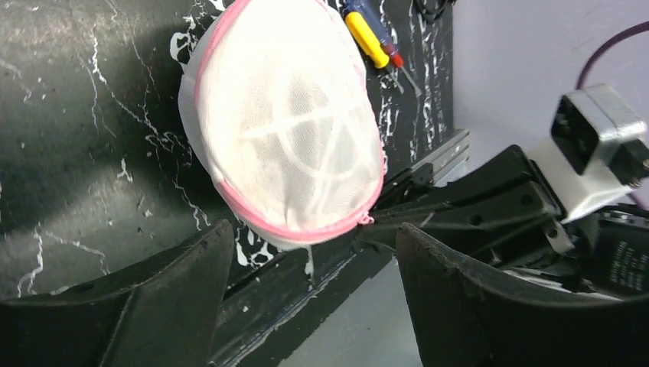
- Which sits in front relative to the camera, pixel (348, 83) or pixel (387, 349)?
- The nearer one is pixel (348, 83).
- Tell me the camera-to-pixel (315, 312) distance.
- The camera is 405 mm from pixel (315, 312).
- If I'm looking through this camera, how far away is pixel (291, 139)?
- It's roughly 185 mm from the lens.
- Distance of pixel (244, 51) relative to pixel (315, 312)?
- The distance is about 328 mm.
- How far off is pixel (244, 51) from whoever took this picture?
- Maybe 167 mm.
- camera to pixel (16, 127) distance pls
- It's roughly 179 mm from the lens.
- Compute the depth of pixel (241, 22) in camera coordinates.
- 164 mm, roughly.
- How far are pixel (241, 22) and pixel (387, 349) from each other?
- Around 578 mm, point to point.
